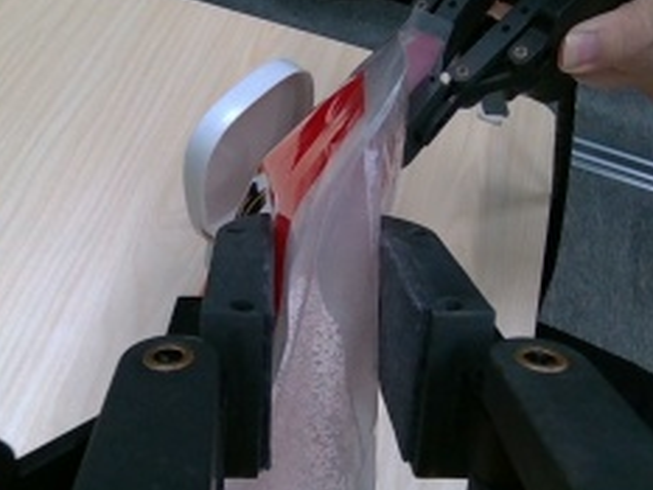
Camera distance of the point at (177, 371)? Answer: 2.9 in
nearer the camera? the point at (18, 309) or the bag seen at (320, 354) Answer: The bag seen at (320, 354)
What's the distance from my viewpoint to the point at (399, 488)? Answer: 13.6 in
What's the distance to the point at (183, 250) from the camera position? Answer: 15.9 in
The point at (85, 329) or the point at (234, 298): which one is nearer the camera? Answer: The point at (234, 298)
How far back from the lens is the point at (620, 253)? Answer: 49.2 in
